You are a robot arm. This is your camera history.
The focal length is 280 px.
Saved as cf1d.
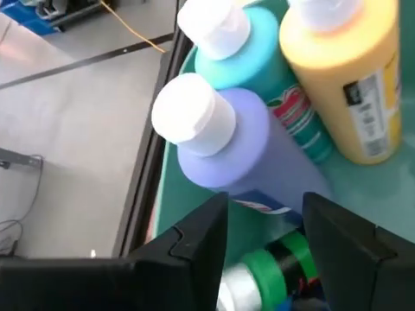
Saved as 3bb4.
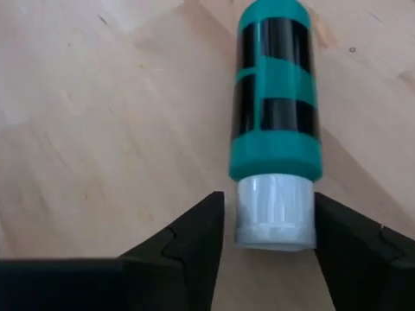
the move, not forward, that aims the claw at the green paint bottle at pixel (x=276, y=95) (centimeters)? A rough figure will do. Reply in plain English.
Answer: 0 cm right and 4 cm up.
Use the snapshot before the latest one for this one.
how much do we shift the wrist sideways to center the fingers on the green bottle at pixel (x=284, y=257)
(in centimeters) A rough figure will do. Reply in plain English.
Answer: 2 cm right to line up with the green bottle at pixel (x=284, y=257).
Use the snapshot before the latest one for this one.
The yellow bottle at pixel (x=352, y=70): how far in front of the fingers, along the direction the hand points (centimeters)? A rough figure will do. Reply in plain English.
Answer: 3 cm more.
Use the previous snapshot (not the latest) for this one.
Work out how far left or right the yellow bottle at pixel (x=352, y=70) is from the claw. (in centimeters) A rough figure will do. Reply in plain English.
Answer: 4 cm right, roughly.
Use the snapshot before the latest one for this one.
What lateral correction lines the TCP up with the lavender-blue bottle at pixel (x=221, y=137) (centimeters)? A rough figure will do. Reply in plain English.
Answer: Just about 2 cm left.
